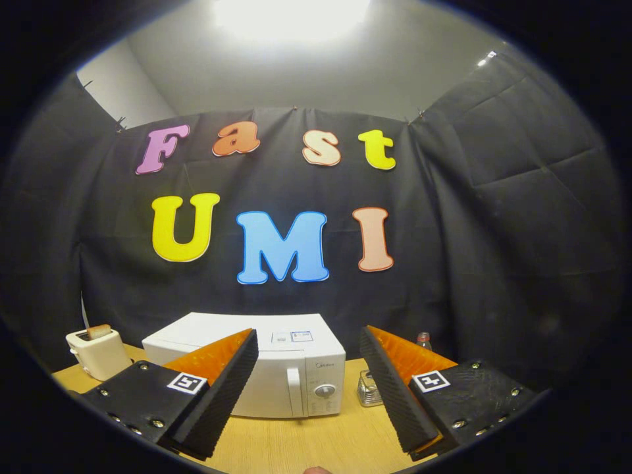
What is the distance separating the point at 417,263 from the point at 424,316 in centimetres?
26.0

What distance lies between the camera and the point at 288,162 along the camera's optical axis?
0.871 meters

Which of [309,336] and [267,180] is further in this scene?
[267,180]

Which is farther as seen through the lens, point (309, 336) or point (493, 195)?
point (493, 195)

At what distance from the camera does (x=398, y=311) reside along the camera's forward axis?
777 mm

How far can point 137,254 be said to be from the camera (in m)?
0.656

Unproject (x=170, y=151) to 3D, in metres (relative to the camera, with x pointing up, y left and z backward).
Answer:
(0.489, 0.700, -0.788)

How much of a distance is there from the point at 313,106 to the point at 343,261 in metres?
1.055

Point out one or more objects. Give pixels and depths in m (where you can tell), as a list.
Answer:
- small cream-coloured toaster (99, 353)
- round silver dial (324, 390): 0.292 m
- bright ceiling light (289, 16)
- vertical white handle (295, 390): 0.283 m
- red cap (422, 338): 0.392 m
- white box-shaped microwave (269, 368): 0.290 m

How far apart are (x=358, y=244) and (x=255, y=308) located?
1.581ft

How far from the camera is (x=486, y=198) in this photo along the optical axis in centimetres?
55.7

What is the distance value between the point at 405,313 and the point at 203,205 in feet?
3.151

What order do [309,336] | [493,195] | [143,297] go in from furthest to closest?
1. [143,297]
2. [493,195]
3. [309,336]

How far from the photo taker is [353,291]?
78.6 cm

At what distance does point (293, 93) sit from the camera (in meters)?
1.283

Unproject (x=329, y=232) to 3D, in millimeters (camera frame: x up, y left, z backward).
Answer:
(22, -52, -829)

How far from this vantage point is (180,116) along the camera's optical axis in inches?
33.21

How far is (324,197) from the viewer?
0.863m
